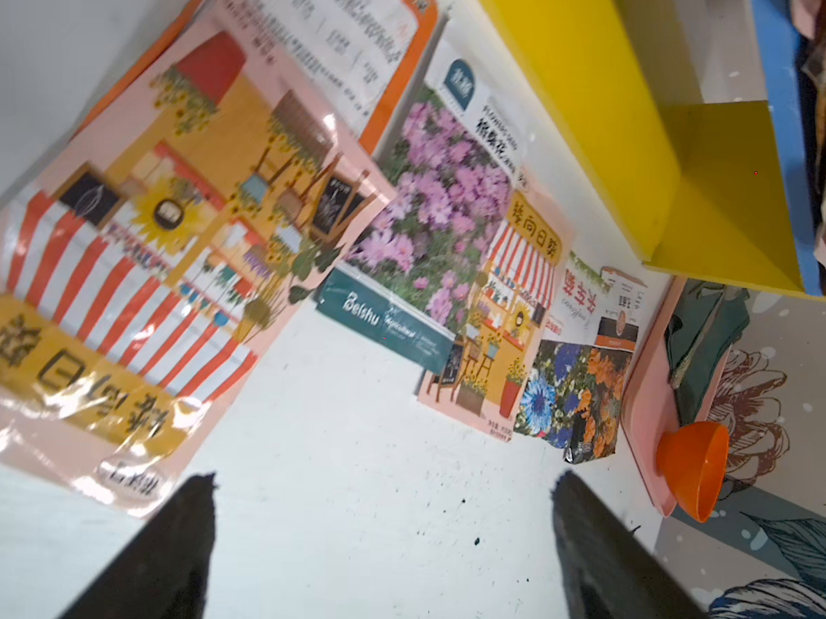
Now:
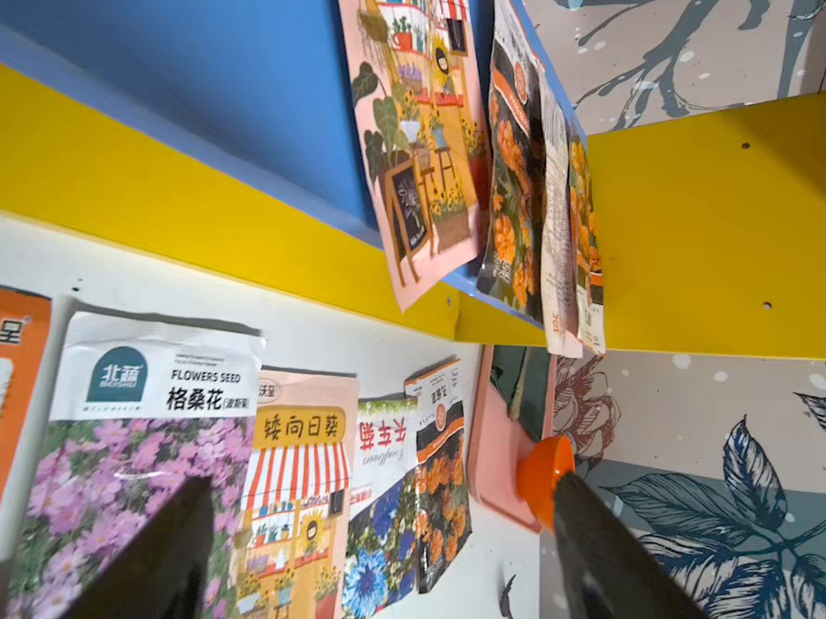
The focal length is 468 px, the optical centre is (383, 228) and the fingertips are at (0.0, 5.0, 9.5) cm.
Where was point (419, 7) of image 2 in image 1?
out of view
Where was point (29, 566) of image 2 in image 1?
[393, 167]
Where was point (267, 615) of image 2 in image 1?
[479, 355]
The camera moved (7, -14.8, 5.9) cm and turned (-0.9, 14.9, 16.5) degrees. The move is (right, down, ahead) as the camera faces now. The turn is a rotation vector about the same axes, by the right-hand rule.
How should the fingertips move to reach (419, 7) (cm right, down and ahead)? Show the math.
Match in image 1: out of view, so can't triangulate
Depth ≈ 17.0 cm
Right of the camera ≈ 1.3 cm
Down from the camera ≈ -7.5 cm
From the fingertips = (right, down, depth) − fingertips = (1.3, -7.5, 17.0) − (0.0, 5.0, 9.5) = (1.3, -12.5, 7.5) cm
Is that point where the fingertips would close? no
